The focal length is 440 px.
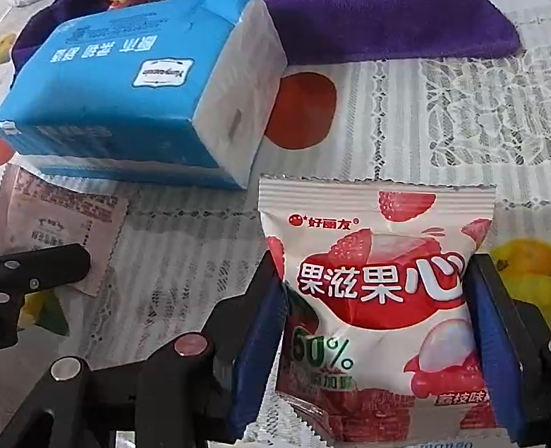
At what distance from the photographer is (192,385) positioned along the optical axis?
0.256ft

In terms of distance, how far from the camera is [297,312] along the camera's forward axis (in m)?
0.11

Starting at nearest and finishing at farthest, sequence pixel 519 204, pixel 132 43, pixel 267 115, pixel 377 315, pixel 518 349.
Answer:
pixel 518 349 < pixel 377 315 < pixel 519 204 < pixel 132 43 < pixel 267 115

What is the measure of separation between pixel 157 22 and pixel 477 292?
0.18 metres

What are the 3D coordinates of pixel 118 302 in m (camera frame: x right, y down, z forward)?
(-0.075, 0.038, 0.194)

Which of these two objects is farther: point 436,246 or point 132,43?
point 132,43

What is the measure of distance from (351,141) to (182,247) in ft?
0.31

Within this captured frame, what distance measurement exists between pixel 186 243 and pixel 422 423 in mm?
133

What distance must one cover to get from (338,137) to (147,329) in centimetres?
12.5

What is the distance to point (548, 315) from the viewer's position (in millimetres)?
134

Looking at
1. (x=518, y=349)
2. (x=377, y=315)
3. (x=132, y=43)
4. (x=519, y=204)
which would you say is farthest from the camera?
(x=132, y=43)

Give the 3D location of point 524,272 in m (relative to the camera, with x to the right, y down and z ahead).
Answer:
(0.092, 0.021, 0.144)

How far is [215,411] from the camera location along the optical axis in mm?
75

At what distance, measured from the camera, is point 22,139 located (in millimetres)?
216

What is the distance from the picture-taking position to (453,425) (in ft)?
0.32

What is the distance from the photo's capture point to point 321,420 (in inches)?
4.02

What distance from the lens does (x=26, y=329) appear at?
0.20 meters

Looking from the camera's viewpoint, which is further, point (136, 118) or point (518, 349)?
point (136, 118)

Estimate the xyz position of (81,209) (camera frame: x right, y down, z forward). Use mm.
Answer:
(-103, -4, 214)

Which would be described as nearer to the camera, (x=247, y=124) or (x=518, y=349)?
(x=518, y=349)

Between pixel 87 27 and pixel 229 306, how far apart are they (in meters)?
0.20

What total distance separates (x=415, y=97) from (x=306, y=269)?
131 millimetres

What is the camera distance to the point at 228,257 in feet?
0.62
